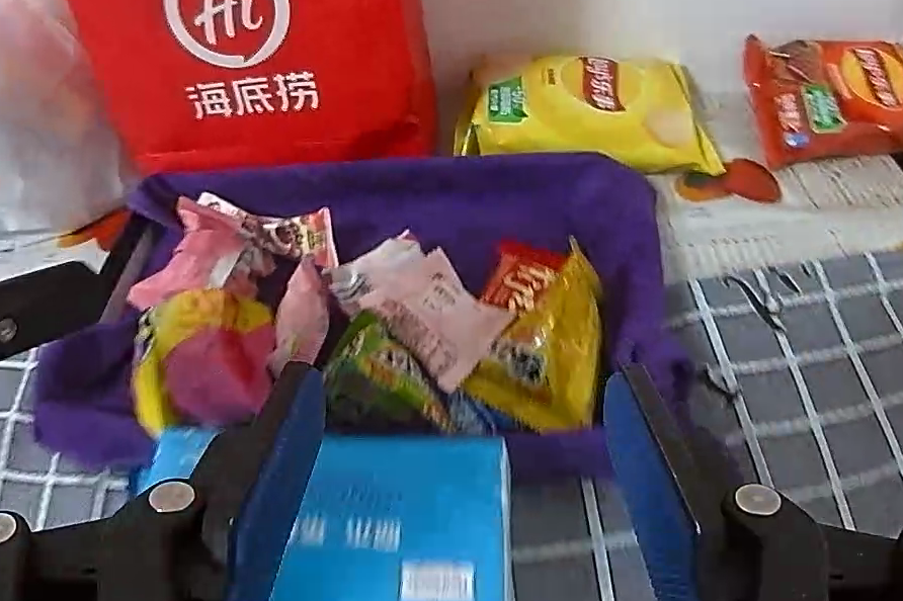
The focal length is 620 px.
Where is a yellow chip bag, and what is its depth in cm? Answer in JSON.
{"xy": [595, 112], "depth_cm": 43.1}
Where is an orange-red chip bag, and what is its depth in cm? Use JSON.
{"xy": [843, 97], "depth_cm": 43.1}
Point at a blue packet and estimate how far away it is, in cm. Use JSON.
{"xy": [393, 542], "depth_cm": 20.3}
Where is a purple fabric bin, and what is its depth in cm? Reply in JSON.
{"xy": [616, 219], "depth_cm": 36.9}
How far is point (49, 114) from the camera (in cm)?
38.3
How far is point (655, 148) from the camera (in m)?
0.418
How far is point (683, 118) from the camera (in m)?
0.432
